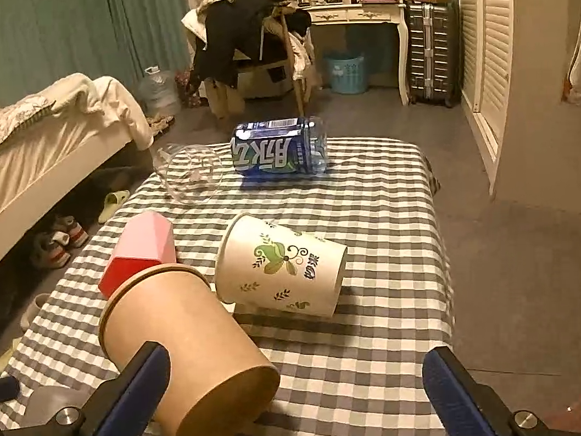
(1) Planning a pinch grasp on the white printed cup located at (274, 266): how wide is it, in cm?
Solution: Probably around 6 centimetres.
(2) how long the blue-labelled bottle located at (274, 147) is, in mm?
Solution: I make the blue-labelled bottle located at (274, 147) about 109 millimetres.
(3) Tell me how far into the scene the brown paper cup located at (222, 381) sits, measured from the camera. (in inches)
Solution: It's 6 inches away.
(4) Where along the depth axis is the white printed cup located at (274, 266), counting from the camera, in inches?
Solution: 9 inches.
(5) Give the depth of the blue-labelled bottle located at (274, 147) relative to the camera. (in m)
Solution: 0.37 metres or so.
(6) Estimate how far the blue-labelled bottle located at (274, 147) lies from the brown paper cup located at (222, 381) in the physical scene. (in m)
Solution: Approximately 0.29 metres.
